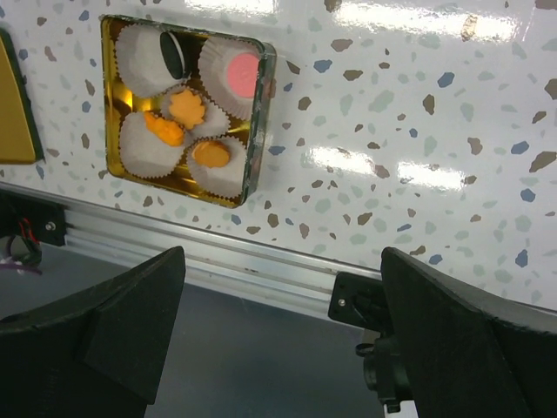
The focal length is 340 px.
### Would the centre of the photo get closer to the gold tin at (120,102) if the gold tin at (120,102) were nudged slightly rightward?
Yes.

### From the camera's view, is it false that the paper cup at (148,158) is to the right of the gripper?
Yes.

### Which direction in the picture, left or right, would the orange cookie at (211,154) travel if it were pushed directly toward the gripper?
Right.

